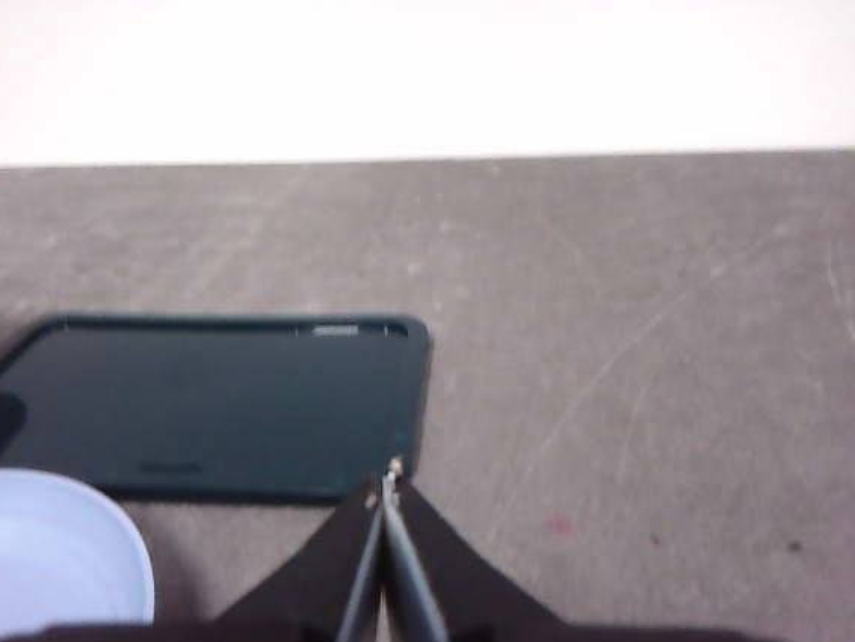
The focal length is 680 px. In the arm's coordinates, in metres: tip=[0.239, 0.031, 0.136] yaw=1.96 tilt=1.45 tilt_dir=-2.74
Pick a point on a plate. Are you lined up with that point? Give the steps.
Plate: pixel (0, 552)
Going straight down, the gripper lands: below the picture
Offset right in the picture ≈ -0.169 m
Offset up in the picture ≈ 0.126 m
Picture right, in the arm's axes = (cos(yaw), sin(yaw)) = (cos(1.96), sin(1.96)) = (-0.379, 0.925)
Picture up, in the arm's axes = (-sin(yaw), cos(yaw)) = (-0.925, -0.379)
Move = offset right * picture right + offset up * picture up = -0.169 * (-0.379, 0.925) + 0.126 * (-0.925, -0.379) = (-0.052, -0.204) m
Target = tip + move = (0.239, 0.031) + (-0.052, -0.204) = (0.187, -0.173) m
Length of the move = sqrt((-0.052)^2 + (-0.204)^2) = 0.211 m
Lined up (within 0.02 m)? 0.211 >= 0.02, so no
